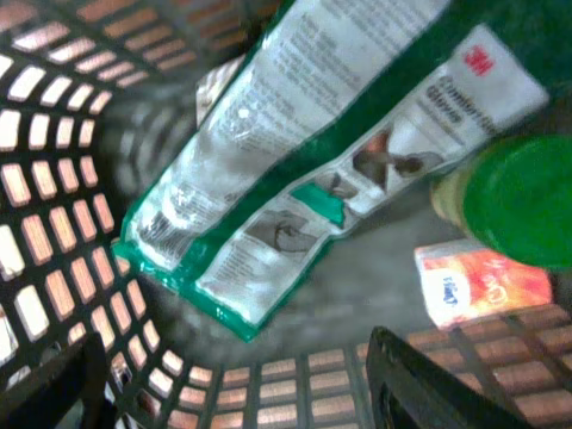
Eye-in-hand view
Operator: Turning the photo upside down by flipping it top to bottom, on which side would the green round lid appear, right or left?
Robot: right
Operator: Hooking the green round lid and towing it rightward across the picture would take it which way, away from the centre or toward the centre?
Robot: away from the centre
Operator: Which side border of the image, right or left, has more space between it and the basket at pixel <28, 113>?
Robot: right
